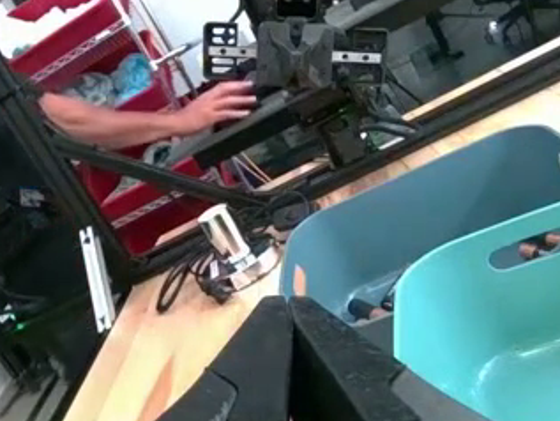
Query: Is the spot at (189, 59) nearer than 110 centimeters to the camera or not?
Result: no
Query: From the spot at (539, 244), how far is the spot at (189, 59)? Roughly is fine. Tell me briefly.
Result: Somewhere around 248 centimeters.
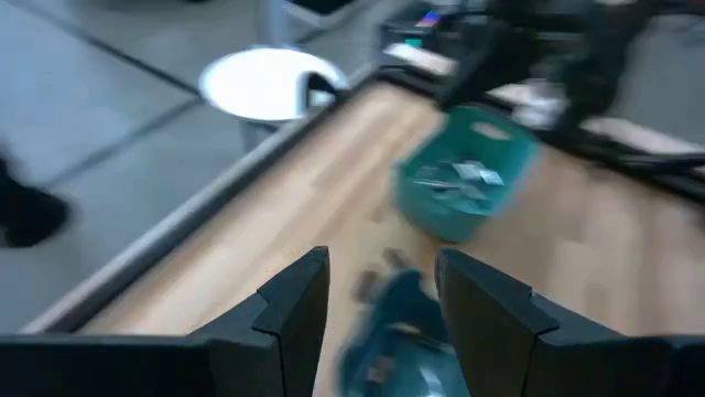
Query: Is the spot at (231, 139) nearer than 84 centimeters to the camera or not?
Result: no
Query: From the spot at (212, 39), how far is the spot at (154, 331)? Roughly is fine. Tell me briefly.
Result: Somewhere around 282 centimeters.
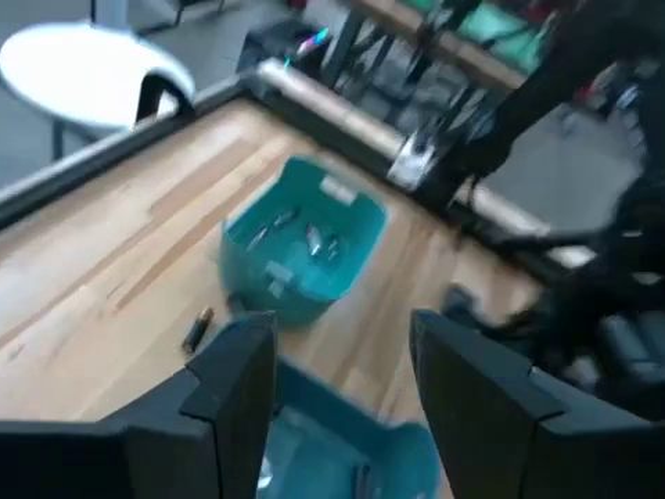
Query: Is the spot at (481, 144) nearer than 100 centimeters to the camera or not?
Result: yes
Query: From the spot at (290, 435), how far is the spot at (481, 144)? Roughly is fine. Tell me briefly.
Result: Somewhere around 47 centimeters.
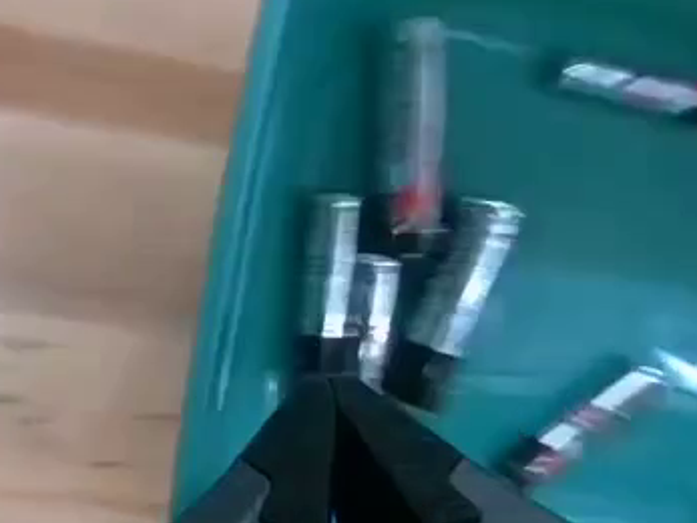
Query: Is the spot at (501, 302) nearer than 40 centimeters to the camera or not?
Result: yes
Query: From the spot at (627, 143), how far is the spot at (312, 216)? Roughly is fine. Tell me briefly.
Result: Somewhere around 8 centimeters.
